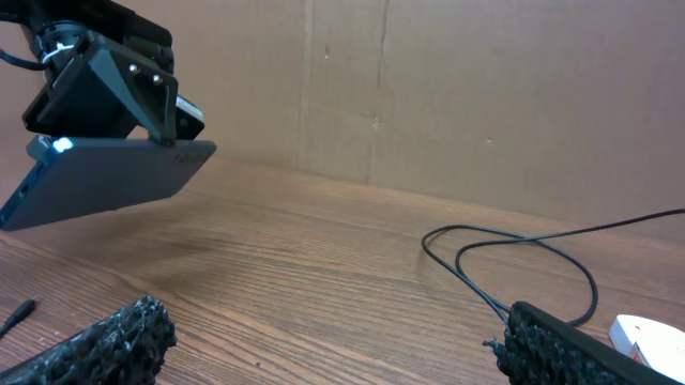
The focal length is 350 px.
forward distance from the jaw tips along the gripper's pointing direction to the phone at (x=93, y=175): 15 cm
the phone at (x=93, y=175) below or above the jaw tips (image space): Above
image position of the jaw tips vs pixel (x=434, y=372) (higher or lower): Higher
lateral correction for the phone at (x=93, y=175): Left
